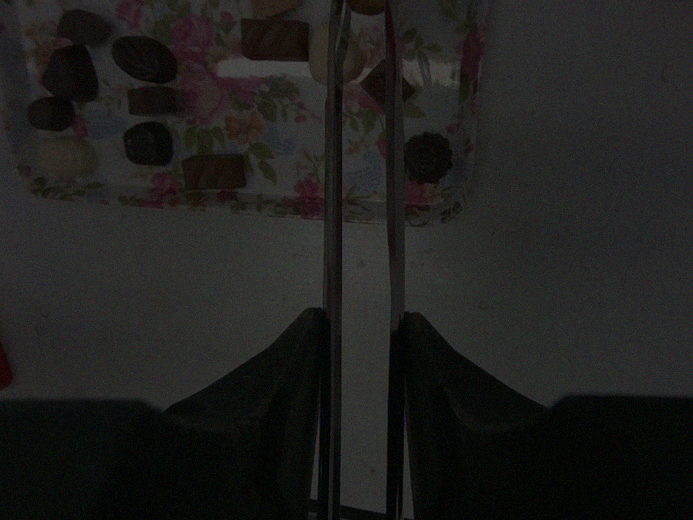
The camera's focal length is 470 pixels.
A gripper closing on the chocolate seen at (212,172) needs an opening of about 2 centimetres.
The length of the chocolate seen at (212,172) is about 4 centimetres.
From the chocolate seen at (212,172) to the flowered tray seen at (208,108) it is 4 centimetres.
